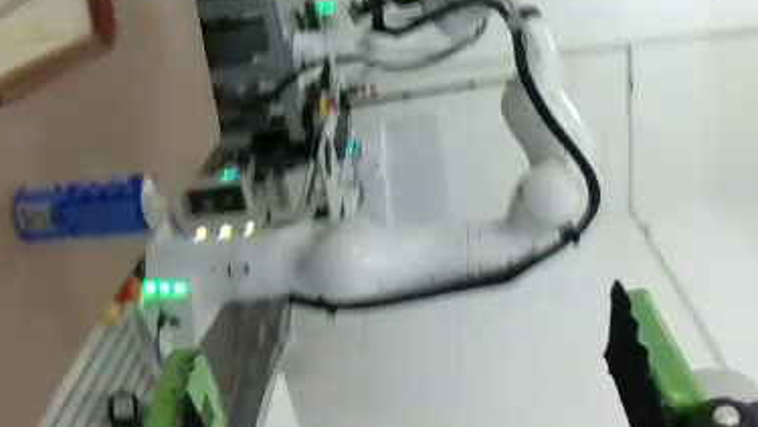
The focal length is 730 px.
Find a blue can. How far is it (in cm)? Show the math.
Location: (83, 211)
Edges: (82, 183), (87, 238)
Size in pixels = sqrt((87 - 82)^2 + (238 - 183)^2) = 55 px
Actual size ≈ 4.8 cm
Distance = focal length * actual size / size in pixels = 730 * 4.8 / 55 = 63.7 cm
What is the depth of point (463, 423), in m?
3.465
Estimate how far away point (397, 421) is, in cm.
360.5
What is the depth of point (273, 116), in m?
2.916
